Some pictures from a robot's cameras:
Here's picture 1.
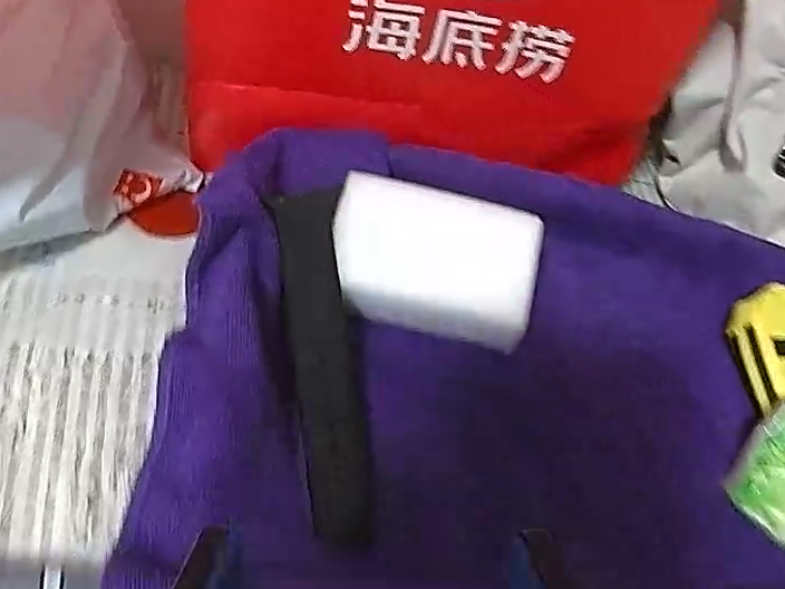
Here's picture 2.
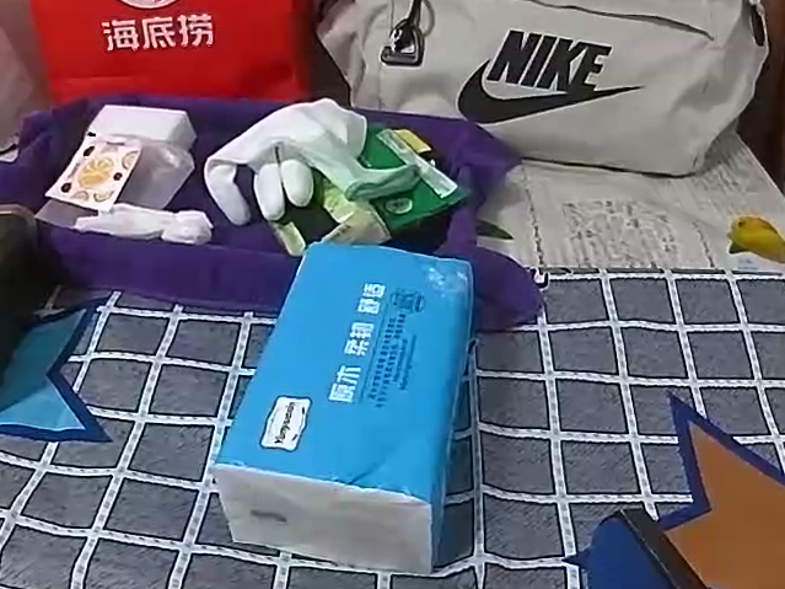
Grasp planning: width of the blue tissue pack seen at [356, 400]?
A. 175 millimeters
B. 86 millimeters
B. 86 millimeters

